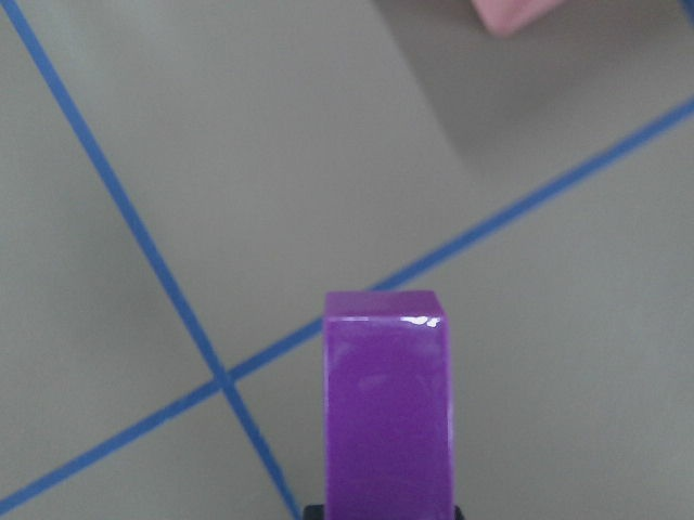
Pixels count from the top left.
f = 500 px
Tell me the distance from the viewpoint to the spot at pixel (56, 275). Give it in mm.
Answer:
373 millimetres
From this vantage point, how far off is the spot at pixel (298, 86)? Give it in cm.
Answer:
37 centimetres
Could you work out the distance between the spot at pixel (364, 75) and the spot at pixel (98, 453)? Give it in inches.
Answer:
13 inches
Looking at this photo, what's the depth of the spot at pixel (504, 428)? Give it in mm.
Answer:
366 millimetres
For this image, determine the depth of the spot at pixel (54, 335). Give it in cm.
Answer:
37 centimetres
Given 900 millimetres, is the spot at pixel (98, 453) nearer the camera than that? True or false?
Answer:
true
